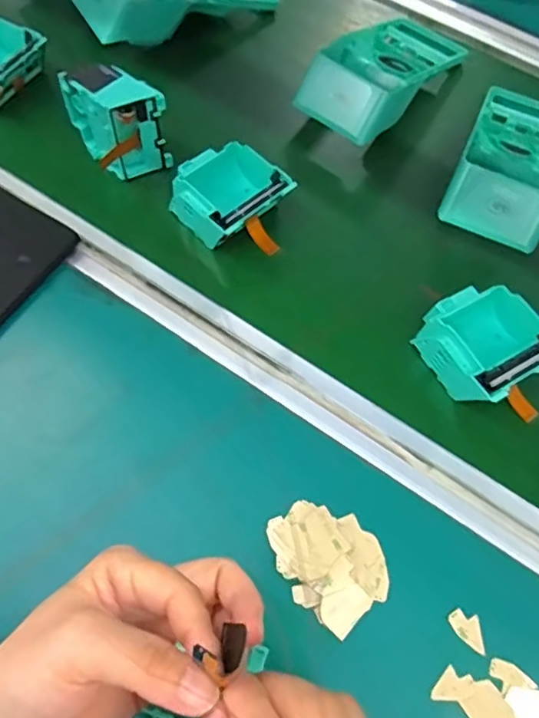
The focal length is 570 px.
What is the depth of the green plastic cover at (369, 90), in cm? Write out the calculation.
Endpoints: (319, 122), (424, 27)
Physical size: about 12.9 cm
Apparent size = sqrt((424 - 319)^2 + (122 - 27)^2) = 142 px
Depth = focal length * physical size / apparent size = 570 * 12.9 / 142 = 51.8 cm
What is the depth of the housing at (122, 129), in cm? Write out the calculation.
Endpoints: (117, 67), (118, 179)
Physical size: about 8.9 cm
Apparent size = sqrt((118 - 117)^2 + (179 - 67)^2) = 112 px
Depth = focal length * physical size / apparent size = 570 * 8.9 / 112 = 45.3 cm
